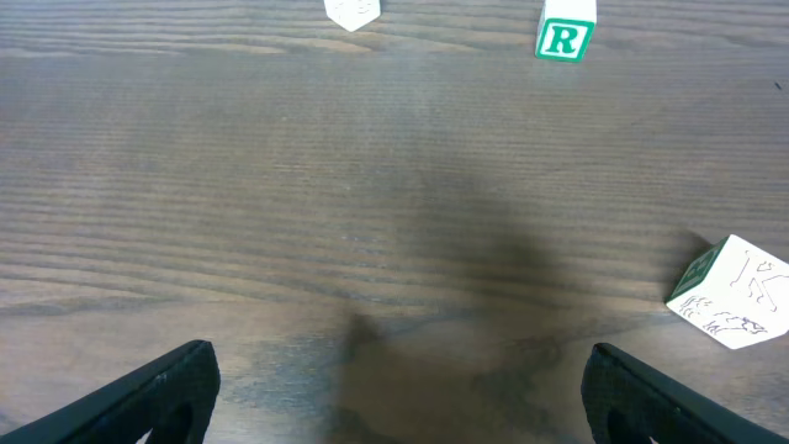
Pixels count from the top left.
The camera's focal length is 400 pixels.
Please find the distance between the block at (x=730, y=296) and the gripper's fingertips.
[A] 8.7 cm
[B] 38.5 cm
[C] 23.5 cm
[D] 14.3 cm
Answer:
D
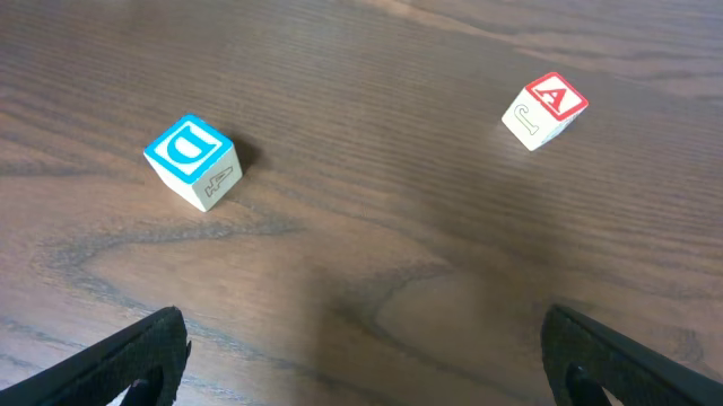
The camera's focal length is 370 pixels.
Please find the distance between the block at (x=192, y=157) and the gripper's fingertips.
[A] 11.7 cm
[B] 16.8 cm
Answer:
A
